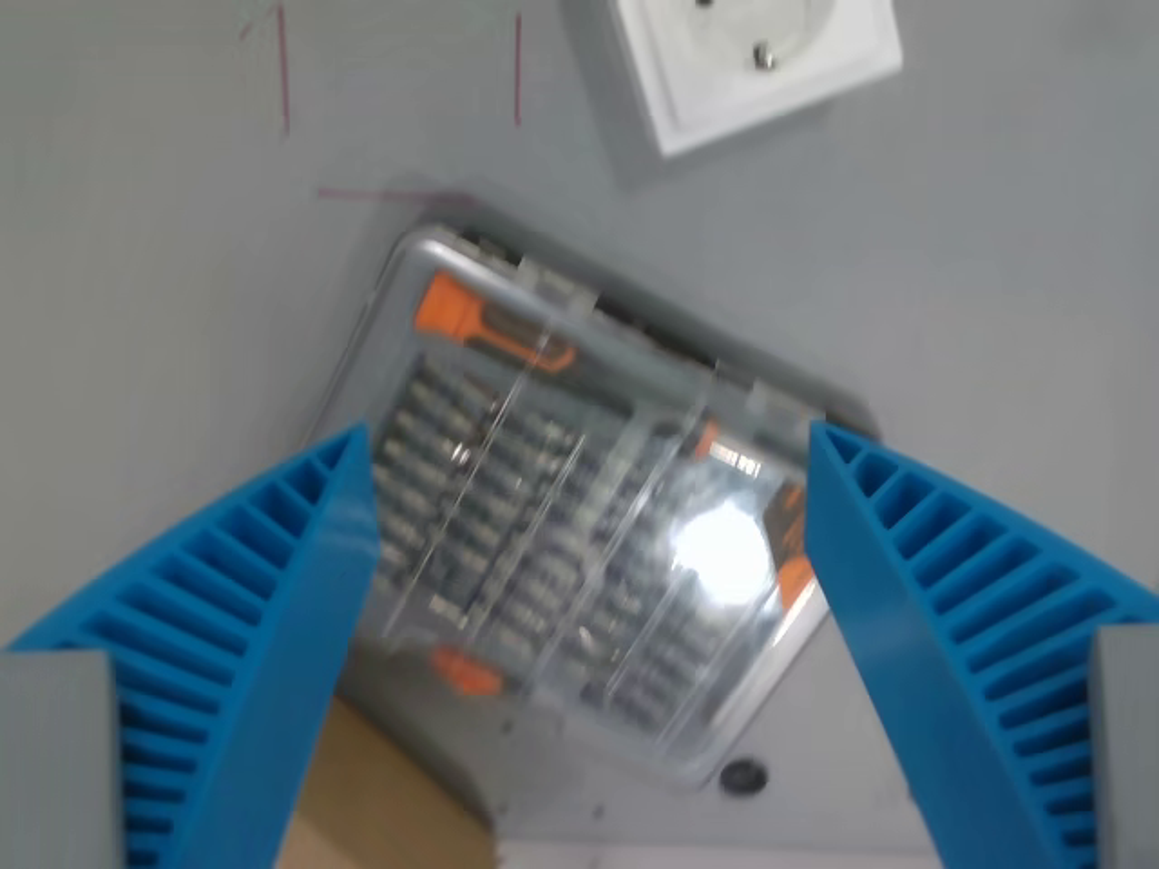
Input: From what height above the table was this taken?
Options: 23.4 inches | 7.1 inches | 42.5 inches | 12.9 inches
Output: 12.9 inches
